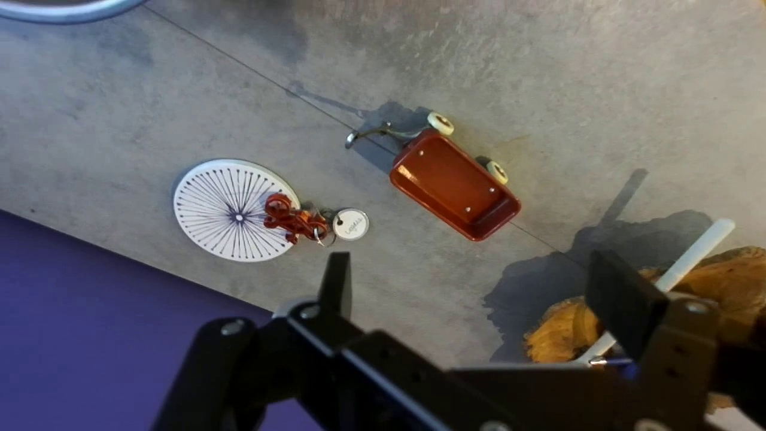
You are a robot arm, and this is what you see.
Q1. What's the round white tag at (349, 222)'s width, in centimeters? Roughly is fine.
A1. I'd estimate 3 cm.

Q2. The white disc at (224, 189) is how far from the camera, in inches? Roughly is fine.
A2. Roughly 14 in from the viewpoint.

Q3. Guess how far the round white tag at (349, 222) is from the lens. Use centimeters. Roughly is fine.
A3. About 38 cm.

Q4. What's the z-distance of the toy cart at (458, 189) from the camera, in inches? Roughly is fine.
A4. Close to 13 in.

